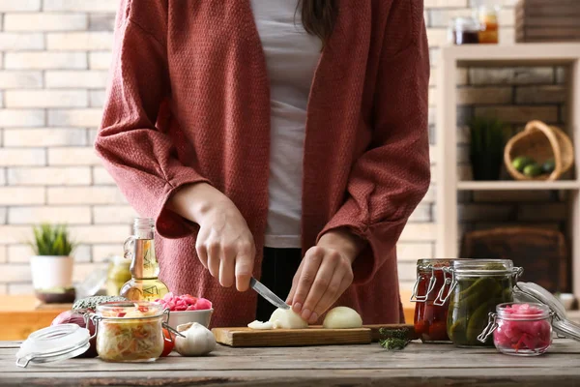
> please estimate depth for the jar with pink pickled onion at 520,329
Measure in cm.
About 197.2 cm
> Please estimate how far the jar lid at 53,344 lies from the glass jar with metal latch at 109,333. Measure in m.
About 0.081 m
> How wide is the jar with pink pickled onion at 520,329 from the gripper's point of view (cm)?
About 10.1 cm
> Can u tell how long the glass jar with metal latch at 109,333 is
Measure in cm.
About 23.0 cm
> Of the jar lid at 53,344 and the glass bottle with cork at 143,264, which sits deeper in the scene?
The glass bottle with cork
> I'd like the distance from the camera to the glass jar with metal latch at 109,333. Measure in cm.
About 190.2 cm
